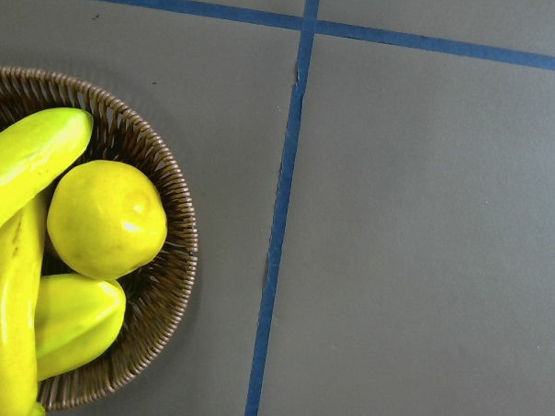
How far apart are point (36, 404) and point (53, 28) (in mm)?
264

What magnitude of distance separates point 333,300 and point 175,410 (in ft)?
0.502

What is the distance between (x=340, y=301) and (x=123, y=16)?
0.274 metres

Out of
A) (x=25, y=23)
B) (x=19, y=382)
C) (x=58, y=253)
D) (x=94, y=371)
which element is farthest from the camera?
(x=25, y=23)

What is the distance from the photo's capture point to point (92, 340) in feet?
0.886

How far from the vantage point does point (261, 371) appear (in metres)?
0.337

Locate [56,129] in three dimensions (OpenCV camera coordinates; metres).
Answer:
(-0.136, -0.048, 0.263)

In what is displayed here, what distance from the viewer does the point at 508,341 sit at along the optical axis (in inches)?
13.27

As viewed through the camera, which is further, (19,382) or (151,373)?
(151,373)

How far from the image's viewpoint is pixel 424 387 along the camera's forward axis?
33.9 centimetres

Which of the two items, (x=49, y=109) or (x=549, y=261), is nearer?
(x=49, y=109)

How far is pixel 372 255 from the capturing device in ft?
1.091

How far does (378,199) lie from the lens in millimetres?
330

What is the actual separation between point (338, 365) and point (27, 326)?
8.69 inches

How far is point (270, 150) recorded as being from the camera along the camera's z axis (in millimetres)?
327

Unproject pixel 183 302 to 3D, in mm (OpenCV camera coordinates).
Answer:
(-64, 64, 289)

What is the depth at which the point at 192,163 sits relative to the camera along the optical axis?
0.326m

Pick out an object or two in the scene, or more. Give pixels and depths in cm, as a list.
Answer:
- round yellow fruit (105, 219): 25.2 cm
